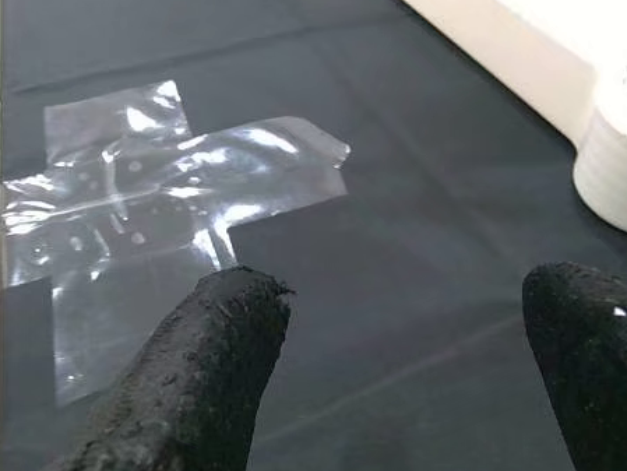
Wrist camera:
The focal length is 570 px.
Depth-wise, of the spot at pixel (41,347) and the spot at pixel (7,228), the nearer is the spot at pixel (41,347).
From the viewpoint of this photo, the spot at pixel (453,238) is one hundred ninety-five millimetres away.
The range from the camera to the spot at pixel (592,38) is two hundred fourteen millimetres.
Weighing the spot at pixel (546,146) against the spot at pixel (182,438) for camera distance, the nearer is the spot at pixel (182,438).
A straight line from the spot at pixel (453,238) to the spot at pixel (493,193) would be twenty-eight millimetres long.
